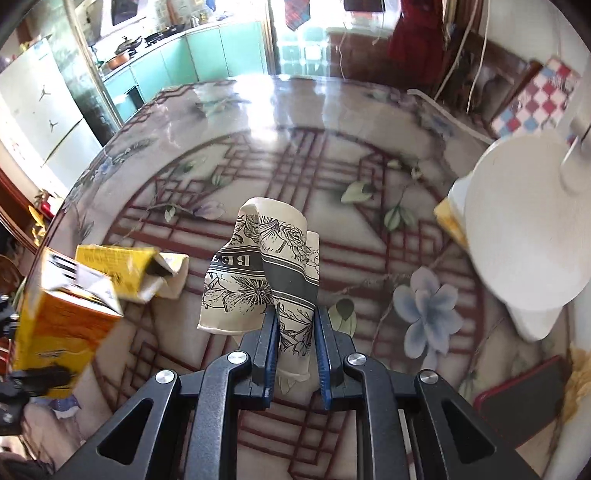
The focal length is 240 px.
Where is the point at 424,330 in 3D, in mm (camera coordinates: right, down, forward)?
(105, 72, 162)

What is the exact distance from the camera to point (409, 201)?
0.749 feet

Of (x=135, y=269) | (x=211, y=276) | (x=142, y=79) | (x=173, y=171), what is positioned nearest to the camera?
(x=211, y=276)

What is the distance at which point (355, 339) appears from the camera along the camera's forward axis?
16.5cm

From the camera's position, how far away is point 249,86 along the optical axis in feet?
1.295

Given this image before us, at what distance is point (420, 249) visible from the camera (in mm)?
199

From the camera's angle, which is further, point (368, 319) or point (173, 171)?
point (173, 171)

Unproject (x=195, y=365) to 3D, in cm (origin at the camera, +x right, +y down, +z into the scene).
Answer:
(-8.0, 9.9, 15.9)

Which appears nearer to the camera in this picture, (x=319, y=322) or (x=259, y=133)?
(x=319, y=322)

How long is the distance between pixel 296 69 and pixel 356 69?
0.858 ft

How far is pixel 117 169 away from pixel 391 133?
1.420ft

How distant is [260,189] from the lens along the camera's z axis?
0.246 m

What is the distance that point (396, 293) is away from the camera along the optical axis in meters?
0.181

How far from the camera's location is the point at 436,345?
0.507 feet

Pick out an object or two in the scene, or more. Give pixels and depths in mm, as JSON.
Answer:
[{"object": "crushed paper cup", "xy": [270, 268], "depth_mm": 104}]

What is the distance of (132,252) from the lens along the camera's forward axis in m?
0.154

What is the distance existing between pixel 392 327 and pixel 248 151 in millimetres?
252

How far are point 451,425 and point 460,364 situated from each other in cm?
14.3
